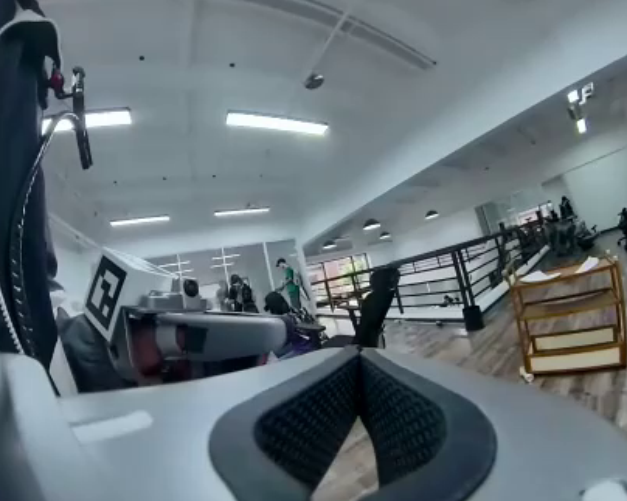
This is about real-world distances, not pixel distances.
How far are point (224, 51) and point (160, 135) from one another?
1895mm

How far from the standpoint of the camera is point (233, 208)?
5.85 m

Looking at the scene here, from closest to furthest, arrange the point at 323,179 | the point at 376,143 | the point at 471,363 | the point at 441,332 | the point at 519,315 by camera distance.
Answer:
the point at 519,315 → the point at 471,363 → the point at 441,332 → the point at 376,143 → the point at 323,179

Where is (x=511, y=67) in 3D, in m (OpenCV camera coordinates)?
(2.009, -1.953, 1.465)

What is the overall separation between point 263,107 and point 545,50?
3.64 metres

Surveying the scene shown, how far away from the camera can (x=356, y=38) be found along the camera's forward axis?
6.537 ft

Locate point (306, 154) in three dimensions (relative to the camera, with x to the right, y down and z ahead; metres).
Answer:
(-0.188, -1.978, 4.627)

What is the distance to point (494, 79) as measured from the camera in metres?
1.68

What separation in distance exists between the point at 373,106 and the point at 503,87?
209.3 cm

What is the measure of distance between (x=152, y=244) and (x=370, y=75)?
18.701ft

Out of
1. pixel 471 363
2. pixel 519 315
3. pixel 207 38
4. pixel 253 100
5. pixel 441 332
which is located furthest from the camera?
pixel 253 100

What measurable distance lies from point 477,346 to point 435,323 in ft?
3.67

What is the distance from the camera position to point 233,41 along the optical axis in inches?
78.98

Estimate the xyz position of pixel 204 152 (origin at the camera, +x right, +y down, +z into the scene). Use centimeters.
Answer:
(-207.0, -174.4, 403.7)

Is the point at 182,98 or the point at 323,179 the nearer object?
the point at 182,98

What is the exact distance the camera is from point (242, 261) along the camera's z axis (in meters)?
5.89

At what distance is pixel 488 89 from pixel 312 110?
2.54m

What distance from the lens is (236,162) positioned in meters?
4.57

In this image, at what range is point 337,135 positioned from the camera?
406.9 centimetres

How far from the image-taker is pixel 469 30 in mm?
1673

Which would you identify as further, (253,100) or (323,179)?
(323,179)

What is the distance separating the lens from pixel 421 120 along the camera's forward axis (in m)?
2.75

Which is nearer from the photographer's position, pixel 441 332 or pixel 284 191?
pixel 441 332
